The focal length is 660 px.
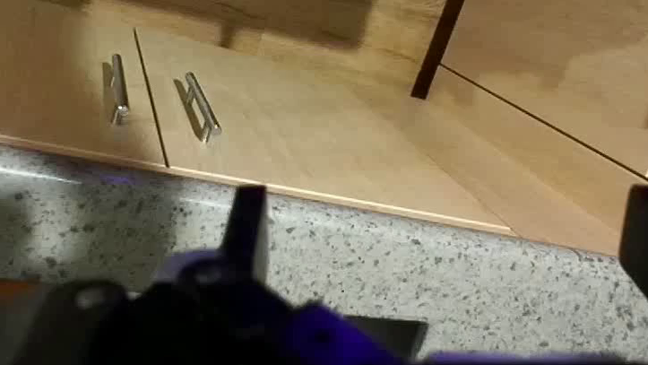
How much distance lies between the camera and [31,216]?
0.472m

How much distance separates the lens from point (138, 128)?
2.169ft

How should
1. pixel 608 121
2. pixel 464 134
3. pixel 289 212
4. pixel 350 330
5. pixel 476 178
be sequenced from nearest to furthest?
1. pixel 350 330
2. pixel 289 212
3. pixel 476 178
4. pixel 608 121
5. pixel 464 134

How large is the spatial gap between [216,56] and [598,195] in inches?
26.79

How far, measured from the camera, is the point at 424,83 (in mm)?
1570

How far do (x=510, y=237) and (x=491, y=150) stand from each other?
0.555 metres

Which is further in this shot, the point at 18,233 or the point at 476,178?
the point at 476,178

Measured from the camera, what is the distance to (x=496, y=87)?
1.302m

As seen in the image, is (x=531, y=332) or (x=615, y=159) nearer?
(x=531, y=332)

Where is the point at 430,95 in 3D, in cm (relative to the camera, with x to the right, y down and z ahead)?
(25.2, -20.7, 154.7)

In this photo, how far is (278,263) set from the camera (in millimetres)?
566

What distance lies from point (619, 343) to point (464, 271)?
22.9 centimetres

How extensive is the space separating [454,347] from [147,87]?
485 millimetres

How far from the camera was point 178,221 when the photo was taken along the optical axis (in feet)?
1.691

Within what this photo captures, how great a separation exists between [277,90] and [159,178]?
586 mm

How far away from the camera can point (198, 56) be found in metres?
1.130

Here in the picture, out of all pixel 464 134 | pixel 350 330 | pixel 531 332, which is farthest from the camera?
pixel 464 134

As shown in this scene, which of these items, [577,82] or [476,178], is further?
[577,82]

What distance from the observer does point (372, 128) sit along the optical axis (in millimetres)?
1021

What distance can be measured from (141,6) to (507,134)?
77.6cm

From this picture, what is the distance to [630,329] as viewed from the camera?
0.722 meters

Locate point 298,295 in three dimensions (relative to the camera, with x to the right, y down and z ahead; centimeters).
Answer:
(-2.2, 9.9, 58.6)

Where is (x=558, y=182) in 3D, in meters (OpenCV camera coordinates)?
(0.378, -0.001, 1.065)
